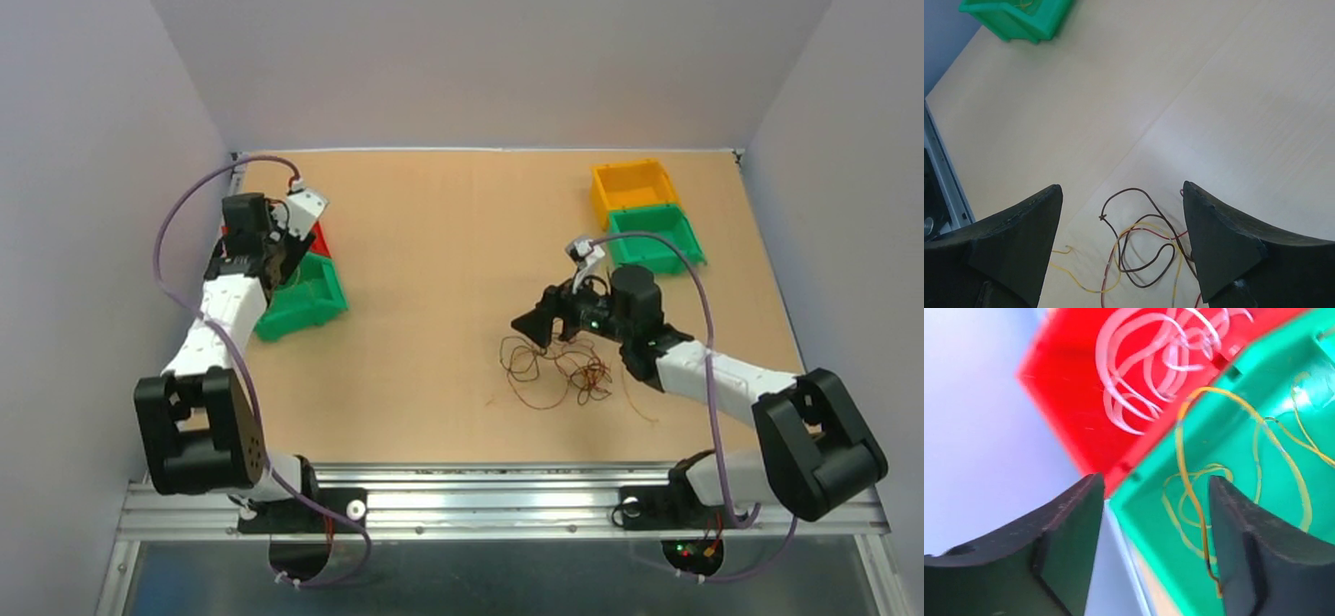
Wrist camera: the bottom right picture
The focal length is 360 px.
Input: Tell me the gap between the fingertips and the red bin at (1075, 373).
[1] 16 centimetres
[2] 45 centimetres
[3] 32 centimetres
[4] 23 centimetres
Output: [1] 16 centimetres
